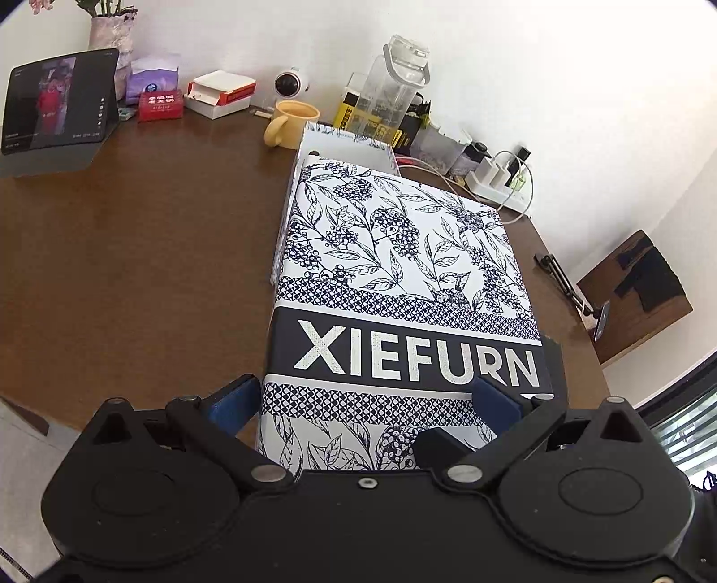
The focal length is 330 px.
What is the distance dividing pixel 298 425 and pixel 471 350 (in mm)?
87

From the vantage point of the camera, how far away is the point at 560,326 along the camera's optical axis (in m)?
0.563

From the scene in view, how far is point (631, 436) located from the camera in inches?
2.50

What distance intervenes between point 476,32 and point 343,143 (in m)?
0.472

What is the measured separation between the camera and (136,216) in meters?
0.368

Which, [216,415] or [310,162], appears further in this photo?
[310,162]

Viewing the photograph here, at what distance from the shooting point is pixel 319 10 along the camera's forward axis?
1.760 feet

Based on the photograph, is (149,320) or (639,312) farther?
(639,312)

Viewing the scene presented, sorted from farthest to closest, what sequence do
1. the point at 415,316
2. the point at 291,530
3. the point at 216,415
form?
the point at 415,316, the point at 216,415, the point at 291,530

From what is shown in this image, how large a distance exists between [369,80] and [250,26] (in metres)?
0.340

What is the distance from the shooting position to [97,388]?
0.761 ft

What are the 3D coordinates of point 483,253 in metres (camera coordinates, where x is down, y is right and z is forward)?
(-0.025, 0.071, 0.194)

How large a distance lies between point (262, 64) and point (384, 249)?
0.737 meters

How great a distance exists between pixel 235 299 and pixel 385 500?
0.341 m

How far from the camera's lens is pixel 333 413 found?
4.66 inches

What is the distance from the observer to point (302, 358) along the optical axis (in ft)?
0.411

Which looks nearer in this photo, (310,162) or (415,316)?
(415,316)

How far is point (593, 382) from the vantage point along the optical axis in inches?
19.61

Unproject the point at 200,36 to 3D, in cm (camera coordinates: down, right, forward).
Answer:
(-61.1, -39.4, 54.0)

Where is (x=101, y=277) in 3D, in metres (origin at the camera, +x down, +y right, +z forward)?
(-0.019, -0.309, 0.298)

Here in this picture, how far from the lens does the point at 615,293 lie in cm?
95.8

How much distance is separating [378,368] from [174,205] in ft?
1.380

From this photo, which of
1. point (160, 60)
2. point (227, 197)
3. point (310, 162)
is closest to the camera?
point (310, 162)
